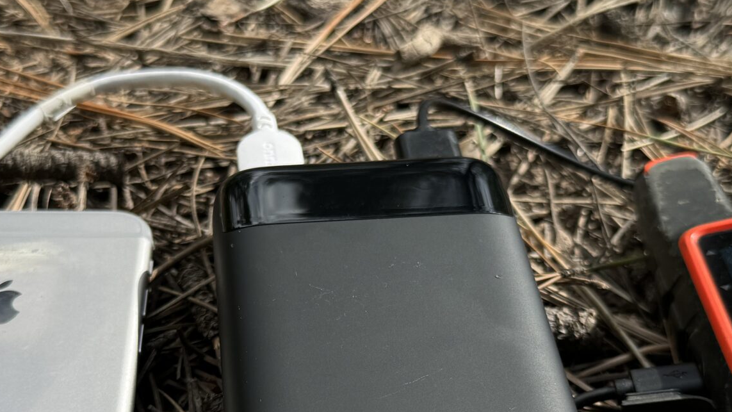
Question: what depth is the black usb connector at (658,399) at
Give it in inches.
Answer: 12

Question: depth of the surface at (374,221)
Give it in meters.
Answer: 0.31

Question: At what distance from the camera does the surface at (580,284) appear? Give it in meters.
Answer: 0.35

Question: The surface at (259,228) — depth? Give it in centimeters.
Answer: 31

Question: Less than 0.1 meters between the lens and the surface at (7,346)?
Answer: no

